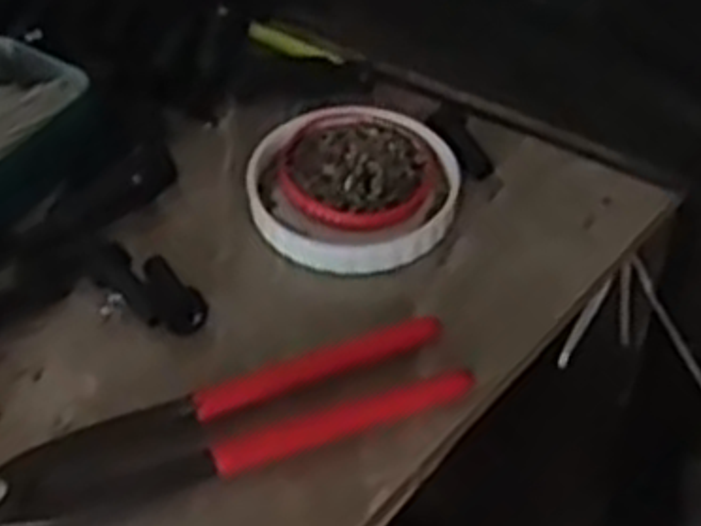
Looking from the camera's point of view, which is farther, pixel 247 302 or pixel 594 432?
pixel 594 432

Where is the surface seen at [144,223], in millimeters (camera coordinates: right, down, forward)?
(-89, -17, 569)

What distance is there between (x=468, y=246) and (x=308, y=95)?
4.84 inches

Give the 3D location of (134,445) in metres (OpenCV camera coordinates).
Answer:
(-0.077, 0.065, 0.474)

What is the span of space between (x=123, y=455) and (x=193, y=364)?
51 mm

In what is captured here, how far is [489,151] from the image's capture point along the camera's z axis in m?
0.589

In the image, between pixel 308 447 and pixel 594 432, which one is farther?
pixel 594 432

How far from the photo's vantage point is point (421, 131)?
58.3cm

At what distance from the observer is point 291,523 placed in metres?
0.462

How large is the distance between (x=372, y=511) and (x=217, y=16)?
10.61 inches

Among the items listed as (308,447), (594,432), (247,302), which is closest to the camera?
(308,447)

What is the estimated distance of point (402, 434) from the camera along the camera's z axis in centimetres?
48.2

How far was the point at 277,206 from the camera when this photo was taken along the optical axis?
561 millimetres

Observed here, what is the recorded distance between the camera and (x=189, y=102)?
2.005 feet

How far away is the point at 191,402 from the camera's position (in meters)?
0.480

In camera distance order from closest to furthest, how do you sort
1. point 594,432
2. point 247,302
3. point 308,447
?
point 308,447 → point 247,302 → point 594,432

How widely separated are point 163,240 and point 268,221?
47mm

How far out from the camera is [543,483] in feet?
4.014

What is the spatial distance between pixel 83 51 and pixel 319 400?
0.217 meters

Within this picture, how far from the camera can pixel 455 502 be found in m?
1.281

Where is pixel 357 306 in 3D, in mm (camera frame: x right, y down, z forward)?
(3, 17, 525)

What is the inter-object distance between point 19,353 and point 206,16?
0.202m
